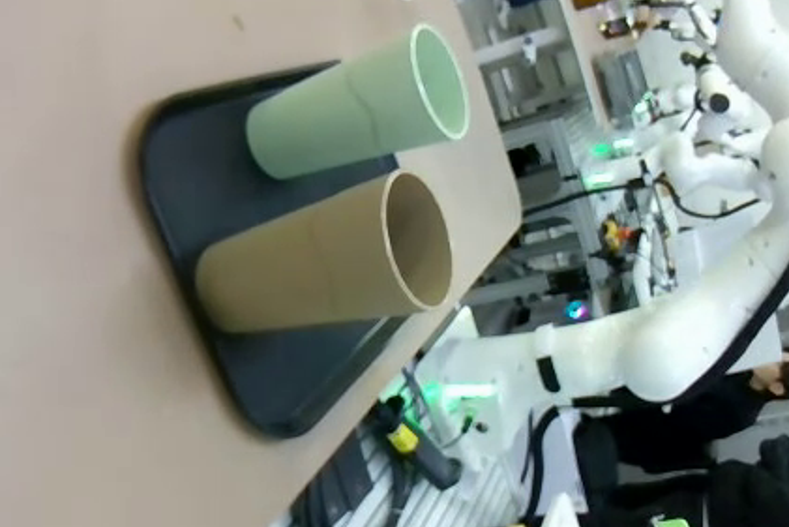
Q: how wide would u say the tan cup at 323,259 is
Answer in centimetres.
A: 7.0 cm
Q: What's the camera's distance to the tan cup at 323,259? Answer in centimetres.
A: 37.0 cm
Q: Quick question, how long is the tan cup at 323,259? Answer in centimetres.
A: 16.5 cm
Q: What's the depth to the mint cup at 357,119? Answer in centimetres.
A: 44.3 cm
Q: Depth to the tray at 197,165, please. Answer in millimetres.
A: 434 mm
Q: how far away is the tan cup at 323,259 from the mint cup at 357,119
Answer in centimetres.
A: 12.7 cm
